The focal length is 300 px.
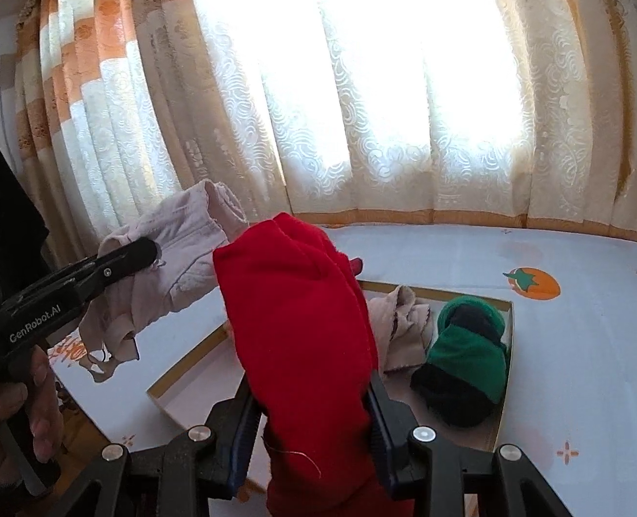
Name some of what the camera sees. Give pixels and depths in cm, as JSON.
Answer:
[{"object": "red underwear", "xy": [301, 315], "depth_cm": 9.3}, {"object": "drawer", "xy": [189, 368], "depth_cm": 29.5}]

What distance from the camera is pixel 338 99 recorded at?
49.0 cm

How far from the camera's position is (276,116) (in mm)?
555

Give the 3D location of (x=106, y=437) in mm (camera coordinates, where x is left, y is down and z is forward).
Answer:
(238, 190, 224)

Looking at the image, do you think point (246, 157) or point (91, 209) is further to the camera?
point (91, 209)

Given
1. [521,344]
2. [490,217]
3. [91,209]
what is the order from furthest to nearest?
[91,209] > [490,217] > [521,344]

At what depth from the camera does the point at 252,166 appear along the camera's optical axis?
2.110ft

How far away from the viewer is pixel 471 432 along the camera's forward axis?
0.17 m

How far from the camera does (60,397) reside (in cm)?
96.2

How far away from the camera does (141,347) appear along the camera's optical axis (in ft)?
1.24

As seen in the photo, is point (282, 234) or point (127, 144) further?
point (127, 144)

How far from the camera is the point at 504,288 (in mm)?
323

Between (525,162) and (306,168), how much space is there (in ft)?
1.41

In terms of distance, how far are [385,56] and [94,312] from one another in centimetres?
53.4

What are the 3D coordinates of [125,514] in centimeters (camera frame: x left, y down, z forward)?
(4.3, 5.4, 3.6)

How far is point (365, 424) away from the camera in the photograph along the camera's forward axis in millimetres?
80

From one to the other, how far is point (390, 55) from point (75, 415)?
6.968 ft

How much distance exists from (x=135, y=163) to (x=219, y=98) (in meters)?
0.37
